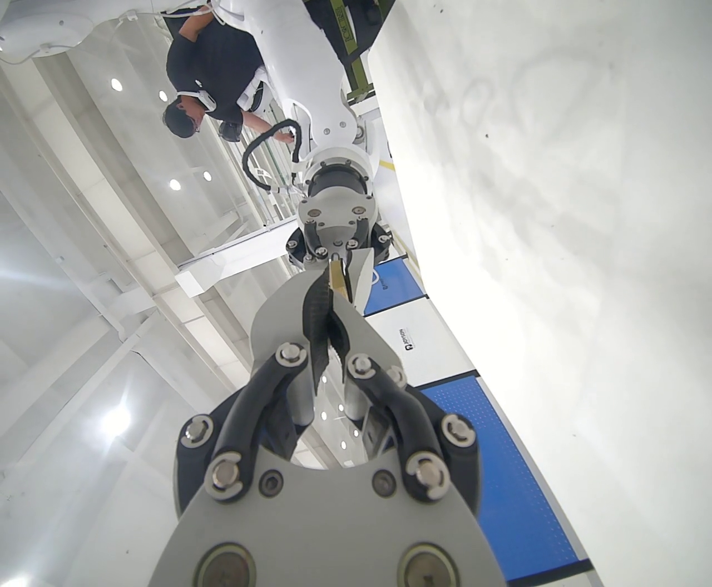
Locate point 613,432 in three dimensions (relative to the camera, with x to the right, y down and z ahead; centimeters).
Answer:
(21.2, 10.4, 18.6)

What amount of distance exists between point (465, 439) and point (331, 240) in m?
0.180

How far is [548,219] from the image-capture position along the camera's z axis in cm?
19.2

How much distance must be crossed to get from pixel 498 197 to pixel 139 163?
15.909 ft

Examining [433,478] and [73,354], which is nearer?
[433,478]

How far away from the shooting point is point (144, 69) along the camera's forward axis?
145.48 inches

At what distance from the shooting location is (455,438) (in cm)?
7.1

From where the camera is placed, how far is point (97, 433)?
2.484 meters

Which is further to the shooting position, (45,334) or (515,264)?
(45,334)

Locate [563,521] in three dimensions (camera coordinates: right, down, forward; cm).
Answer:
(141.6, 139.8, 149.5)

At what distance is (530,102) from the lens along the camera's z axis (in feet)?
0.549

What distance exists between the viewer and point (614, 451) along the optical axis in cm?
18.9

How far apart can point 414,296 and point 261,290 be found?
124.48 inches

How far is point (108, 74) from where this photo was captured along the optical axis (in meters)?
3.230

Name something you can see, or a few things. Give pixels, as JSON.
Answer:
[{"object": "padlock", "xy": [336, 277]}]

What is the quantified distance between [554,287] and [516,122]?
5.18 inches

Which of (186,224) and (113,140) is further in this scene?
(186,224)

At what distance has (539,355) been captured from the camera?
0.882ft
